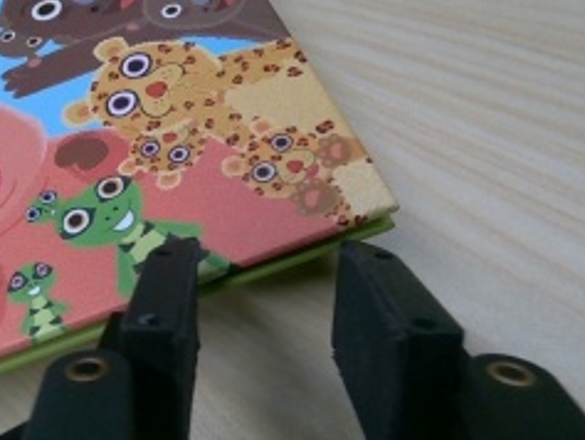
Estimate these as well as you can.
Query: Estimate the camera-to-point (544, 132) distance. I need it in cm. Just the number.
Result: 15.7
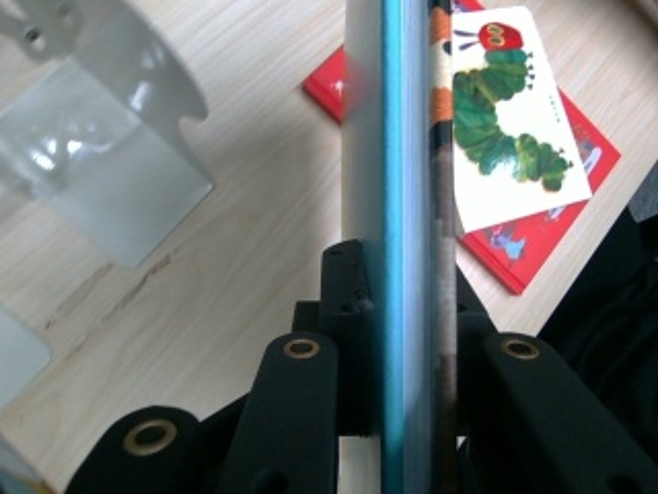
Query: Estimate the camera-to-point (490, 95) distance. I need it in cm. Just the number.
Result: 36.3
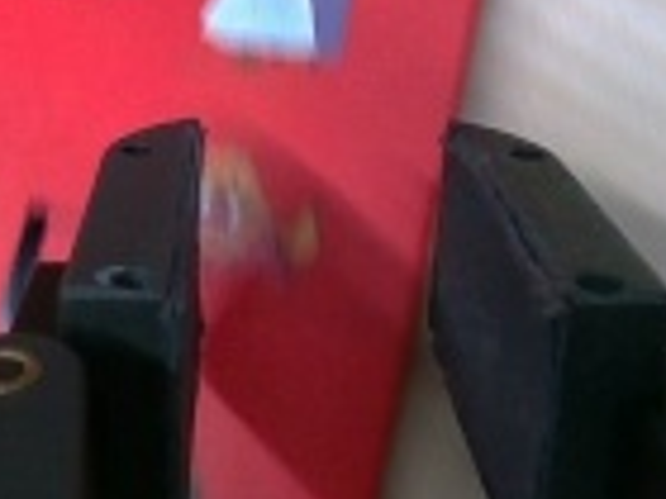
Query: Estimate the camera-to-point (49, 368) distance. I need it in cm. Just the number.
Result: 6.6
